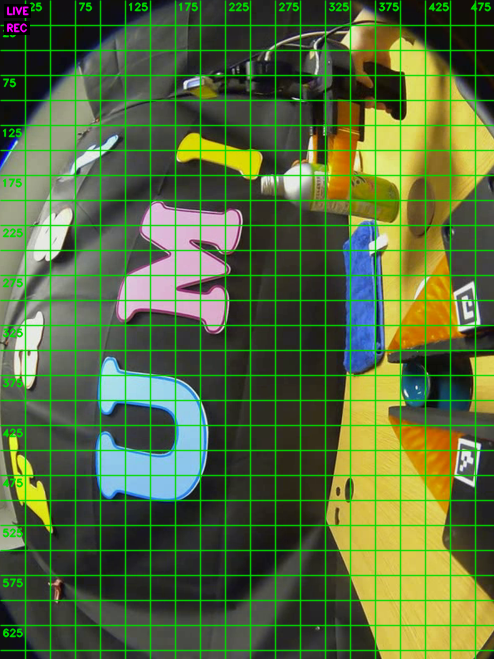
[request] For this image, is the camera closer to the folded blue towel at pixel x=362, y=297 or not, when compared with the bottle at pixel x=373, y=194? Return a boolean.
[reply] false
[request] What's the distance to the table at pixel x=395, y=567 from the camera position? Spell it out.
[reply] nineteen centimetres
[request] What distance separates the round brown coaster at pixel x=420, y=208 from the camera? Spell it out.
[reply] thirty centimetres
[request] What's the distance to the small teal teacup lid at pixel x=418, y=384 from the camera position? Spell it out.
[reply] ten centimetres
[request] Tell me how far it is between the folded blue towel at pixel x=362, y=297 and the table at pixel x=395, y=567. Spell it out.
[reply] fifty-two centimetres
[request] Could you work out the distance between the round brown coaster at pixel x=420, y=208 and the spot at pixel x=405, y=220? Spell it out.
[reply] seven centimetres
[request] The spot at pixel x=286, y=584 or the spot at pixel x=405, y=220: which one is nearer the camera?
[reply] the spot at pixel x=405, y=220
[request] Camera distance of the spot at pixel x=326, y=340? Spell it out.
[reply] sixty-eight centimetres
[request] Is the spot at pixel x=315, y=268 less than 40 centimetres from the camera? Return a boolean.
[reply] false
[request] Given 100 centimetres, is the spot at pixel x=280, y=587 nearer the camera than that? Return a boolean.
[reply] true
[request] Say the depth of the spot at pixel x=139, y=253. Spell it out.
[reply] seventy-three centimetres
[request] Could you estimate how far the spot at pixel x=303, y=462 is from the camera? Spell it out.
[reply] sixty centimetres
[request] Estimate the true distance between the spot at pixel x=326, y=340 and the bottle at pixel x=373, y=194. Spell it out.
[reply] forty-seven centimetres
